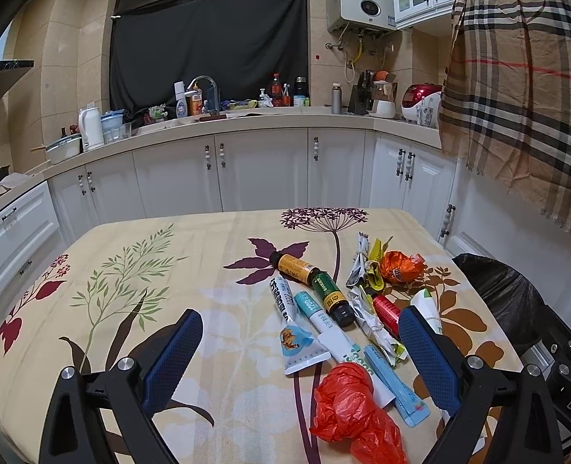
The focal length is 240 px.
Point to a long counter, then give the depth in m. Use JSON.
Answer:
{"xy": [233, 122], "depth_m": 0.999}

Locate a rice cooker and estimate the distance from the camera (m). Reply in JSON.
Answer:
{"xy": [418, 97], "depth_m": 0.932}

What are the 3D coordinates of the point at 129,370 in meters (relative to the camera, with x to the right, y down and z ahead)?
(-0.053, 0.044, 0.058)

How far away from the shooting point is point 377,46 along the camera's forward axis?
1275 millimetres

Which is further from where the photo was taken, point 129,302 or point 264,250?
point 264,250

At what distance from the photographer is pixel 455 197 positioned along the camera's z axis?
25.12 inches

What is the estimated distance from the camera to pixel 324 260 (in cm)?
33.8

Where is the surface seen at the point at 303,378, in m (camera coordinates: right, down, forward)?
(0.015, 0.127, 0.186)

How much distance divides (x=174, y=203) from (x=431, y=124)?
1.28m

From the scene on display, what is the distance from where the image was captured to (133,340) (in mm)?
213

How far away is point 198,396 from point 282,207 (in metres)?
1.13

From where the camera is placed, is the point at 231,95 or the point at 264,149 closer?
the point at 264,149

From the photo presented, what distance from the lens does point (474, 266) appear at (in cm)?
43.3

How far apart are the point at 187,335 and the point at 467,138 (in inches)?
29.04

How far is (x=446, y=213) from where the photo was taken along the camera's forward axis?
2.196 ft

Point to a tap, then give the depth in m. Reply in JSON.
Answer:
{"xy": [216, 91], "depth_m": 1.328}

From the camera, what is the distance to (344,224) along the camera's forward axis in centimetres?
43.1

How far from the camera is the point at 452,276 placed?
0.924 ft

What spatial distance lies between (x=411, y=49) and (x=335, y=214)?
139.6cm

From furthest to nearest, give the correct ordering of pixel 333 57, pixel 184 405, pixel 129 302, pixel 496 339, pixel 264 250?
pixel 333 57
pixel 264 250
pixel 129 302
pixel 496 339
pixel 184 405
